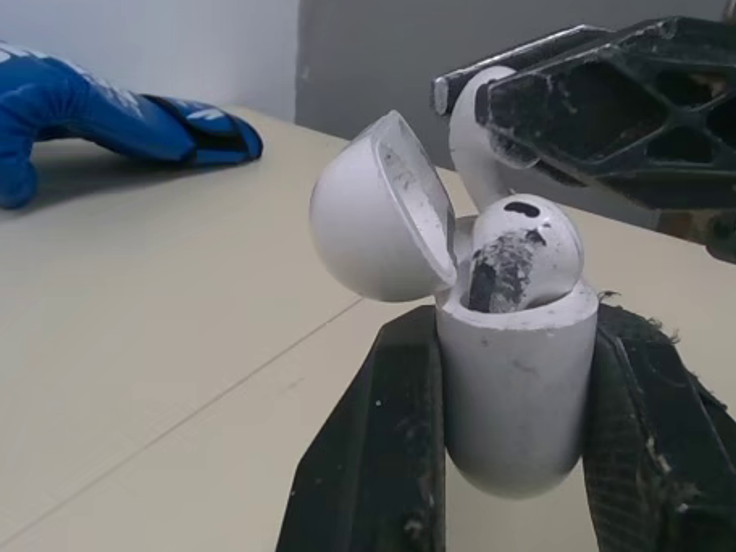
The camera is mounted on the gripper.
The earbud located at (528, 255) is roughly 1.4cm across.
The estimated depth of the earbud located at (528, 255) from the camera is 7.6cm.
